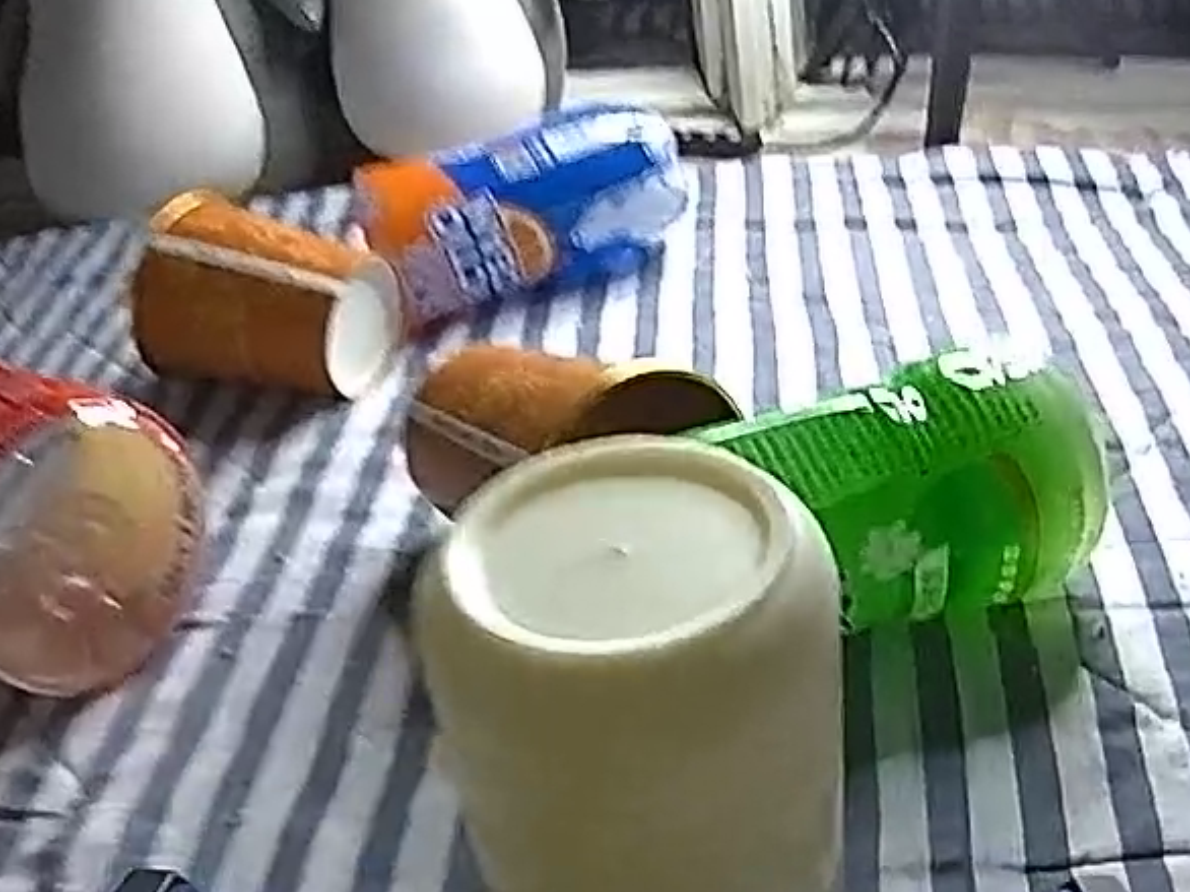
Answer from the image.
Is the width of the brown paper cup near column 232, row 293 above 0.027 m? Yes or no?
Yes.
camera to the orange cup near column 492, row 403 distance pls
Give it in meters. A rough figure will do. Digits only.
0.33
Which of the green bottle or the brown paper cup near column 232, row 293 is the shorter distance from the camera?
green bottle
